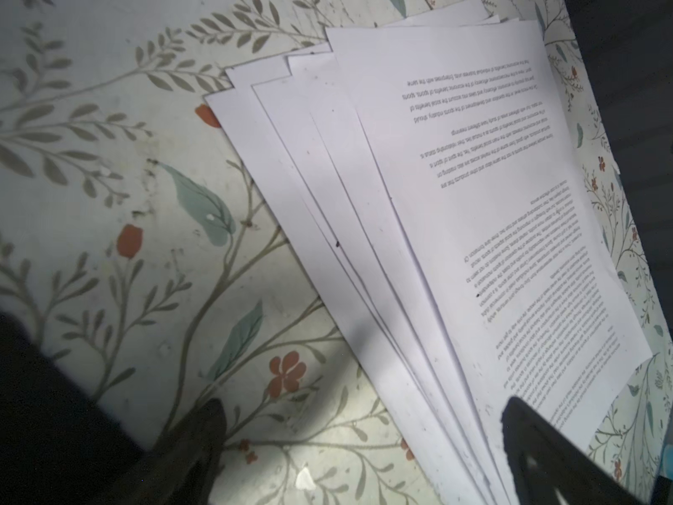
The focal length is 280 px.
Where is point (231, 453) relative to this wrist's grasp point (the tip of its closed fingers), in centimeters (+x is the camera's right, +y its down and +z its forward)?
(-4.4, 1.4, 0.9)

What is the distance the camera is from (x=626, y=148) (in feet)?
1.073

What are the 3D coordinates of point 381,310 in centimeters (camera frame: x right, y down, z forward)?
(2.2, 2.6, 13.4)

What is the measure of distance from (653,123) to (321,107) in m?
0.425

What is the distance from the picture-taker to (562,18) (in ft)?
0.885

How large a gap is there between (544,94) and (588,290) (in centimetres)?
16.2

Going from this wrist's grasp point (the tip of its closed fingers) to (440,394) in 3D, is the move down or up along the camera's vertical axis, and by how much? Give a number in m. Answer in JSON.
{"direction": "down", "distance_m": 0.019}

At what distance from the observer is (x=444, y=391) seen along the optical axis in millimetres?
144

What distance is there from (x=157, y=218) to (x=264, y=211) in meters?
0.035

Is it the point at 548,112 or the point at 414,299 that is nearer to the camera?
the point at 414,299

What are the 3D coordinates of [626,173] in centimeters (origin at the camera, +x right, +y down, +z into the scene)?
(38.1, -9.7, 33.6)

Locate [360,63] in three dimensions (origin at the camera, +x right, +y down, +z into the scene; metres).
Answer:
(0.013, -0.090, 0.144)

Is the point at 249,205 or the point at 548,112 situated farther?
the point at 548,112

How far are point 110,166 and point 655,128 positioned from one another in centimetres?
50.7

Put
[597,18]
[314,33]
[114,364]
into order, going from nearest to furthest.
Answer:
[114,364], [314,33], [597,18]

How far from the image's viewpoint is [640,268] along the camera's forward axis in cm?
29.5

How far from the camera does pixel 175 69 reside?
109 millimetres

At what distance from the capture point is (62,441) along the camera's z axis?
0.277 ft

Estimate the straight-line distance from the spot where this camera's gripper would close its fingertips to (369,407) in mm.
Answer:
37

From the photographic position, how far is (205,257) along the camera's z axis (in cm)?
10.6

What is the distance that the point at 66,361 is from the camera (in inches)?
3.45

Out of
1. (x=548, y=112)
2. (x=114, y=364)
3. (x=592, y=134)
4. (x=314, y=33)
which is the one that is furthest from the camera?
(x=592, y=134)

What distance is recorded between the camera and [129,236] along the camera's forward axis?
9.7cm

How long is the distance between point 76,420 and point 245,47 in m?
0.132

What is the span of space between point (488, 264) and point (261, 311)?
14.0cm

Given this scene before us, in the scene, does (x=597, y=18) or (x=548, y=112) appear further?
(x=597, y=18)

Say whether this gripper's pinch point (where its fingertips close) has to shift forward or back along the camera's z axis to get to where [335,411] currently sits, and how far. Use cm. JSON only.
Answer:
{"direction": "forward", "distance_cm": 2.6}
